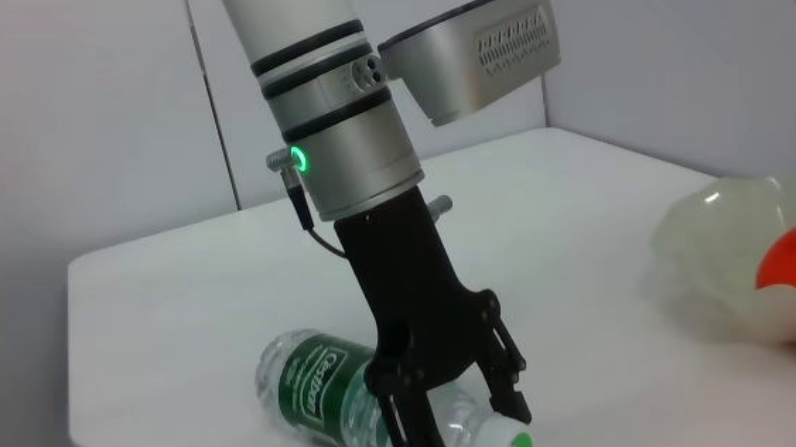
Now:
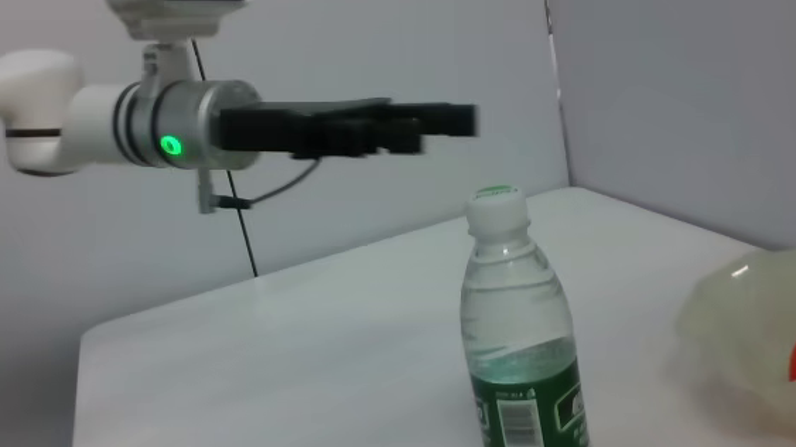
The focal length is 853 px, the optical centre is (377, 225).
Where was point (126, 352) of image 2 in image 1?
[114, 279]
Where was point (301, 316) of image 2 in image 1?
[287, 245]
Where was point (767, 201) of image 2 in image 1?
[737, 136]
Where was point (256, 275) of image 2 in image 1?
[240, 208]
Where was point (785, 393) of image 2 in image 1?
[751, 302]
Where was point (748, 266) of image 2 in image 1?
[719, 193]
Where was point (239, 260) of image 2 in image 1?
[223, 193]
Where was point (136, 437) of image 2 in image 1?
[131, 354]
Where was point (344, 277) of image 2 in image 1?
hidden
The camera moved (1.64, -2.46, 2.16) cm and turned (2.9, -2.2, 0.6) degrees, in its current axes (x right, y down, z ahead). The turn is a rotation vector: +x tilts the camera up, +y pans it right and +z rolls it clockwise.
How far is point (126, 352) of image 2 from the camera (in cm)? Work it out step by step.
Same point in image 1: (114, 279)
Lens distortion: small
Without the rotation = (114, 279) rotated by (-2.9, 2.2, -0.6) degrees = (149, 324)
Disparity in y = 324 − 352 = -28 px
Pixels from centre = 324 − 225 = 99 px
Depth = (focal length × move down − pixels from centre × move ahead) / disparity = (853 × (-2.46) − 99 × 2.16) / (-28) = (-2098.38 − 213.84) / (-28) = -2312.22 / (-28) = 82.6 cm
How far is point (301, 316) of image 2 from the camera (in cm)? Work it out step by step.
Same point in image 1: (287, 245)
Lens distortion: small
Without the rotation = (287, 245) rotated by (-2.9, 2.2, -0.6) degrees = (320, 289)
Disparity in y = 289 − 316 = -27 px
Pixels from centre = 289 − 225 = 64 px
Depth = (focal length × move down − pixels from centre × move ahead) / disparity = (853 × (-2.46) − 64 × 2.16) / (-27) = (-2098.38 − 138.24) / (-27) = -2236.62 / (-27) = 82.8 cm
